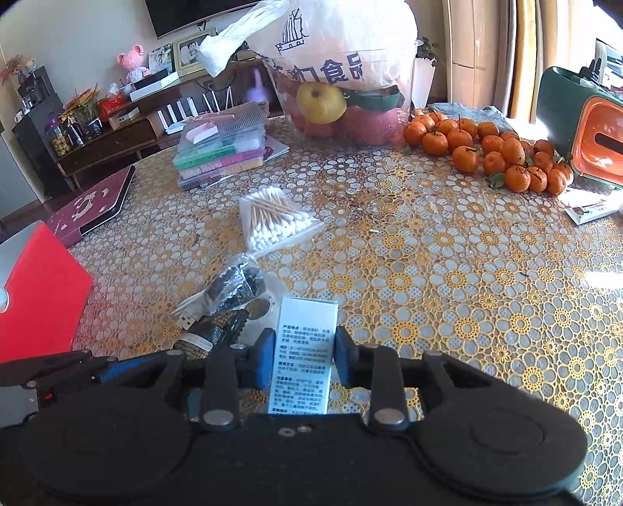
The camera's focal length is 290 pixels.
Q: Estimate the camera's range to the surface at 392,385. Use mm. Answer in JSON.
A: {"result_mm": 70}
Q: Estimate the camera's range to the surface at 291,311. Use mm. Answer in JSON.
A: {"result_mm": 141}
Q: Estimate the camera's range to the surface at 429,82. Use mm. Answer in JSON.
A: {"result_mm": 1201}
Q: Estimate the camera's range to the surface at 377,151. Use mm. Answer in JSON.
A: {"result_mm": 367}
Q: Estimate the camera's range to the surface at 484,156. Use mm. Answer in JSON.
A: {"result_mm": 326}
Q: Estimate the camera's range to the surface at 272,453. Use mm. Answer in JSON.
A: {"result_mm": 46}
